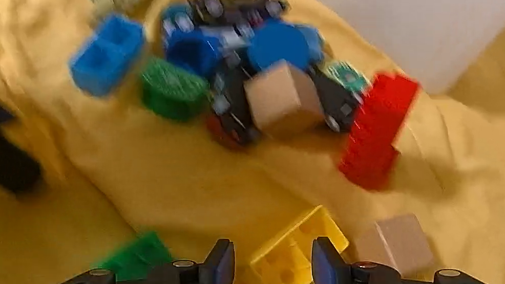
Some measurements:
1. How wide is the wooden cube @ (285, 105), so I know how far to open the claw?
3.6 centimetres
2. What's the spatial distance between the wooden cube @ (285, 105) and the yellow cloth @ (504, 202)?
16.6 centimetres
